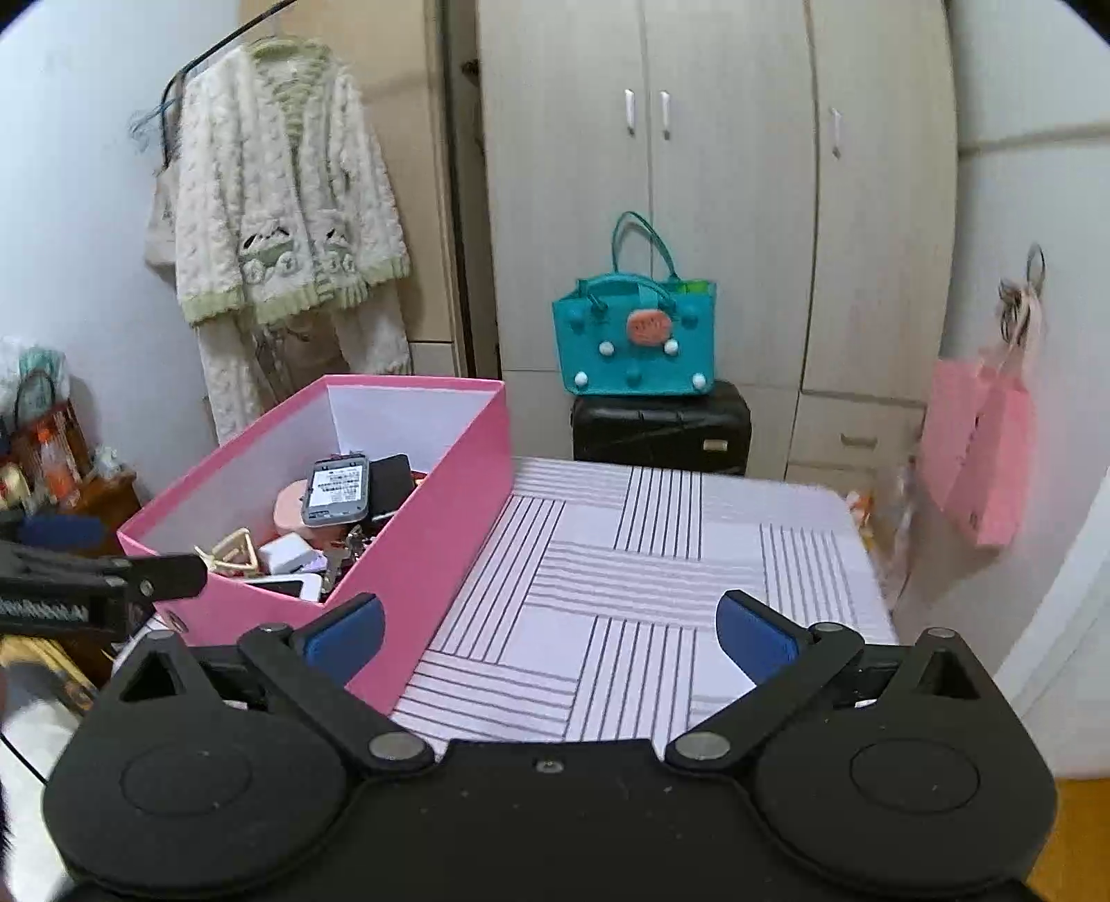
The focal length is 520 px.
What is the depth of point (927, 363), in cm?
94.8
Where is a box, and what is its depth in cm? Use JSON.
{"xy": [441, 427], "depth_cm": 49.2}
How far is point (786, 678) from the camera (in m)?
0.069
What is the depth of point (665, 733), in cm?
27.7
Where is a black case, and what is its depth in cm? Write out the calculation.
Position in the image: (703, 434)
Edges: (572, 414), (751, 429)
Size in the image = sqrt((751 - 572)^2 + (429 - 414)^2) = 180 px
Actual size ≈ 35.2 cm
Depth = focal length * actual size / size in the image = 520 * 35.2 / 180 = 101.7 cm
